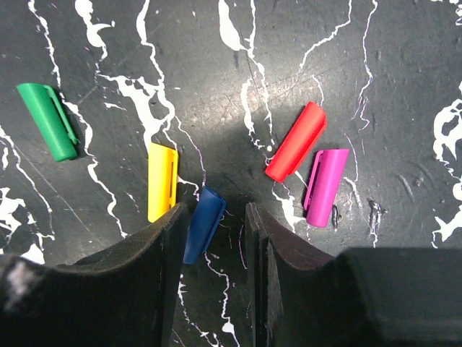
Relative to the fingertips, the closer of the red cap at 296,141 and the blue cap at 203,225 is the blue cap.
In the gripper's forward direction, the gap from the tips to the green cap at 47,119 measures 33 mm.
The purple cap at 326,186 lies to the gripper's right.
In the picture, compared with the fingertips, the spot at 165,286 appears lower.
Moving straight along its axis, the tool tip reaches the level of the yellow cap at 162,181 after 10 mm.
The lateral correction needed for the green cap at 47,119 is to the left.
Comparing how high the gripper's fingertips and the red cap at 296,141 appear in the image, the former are lower.
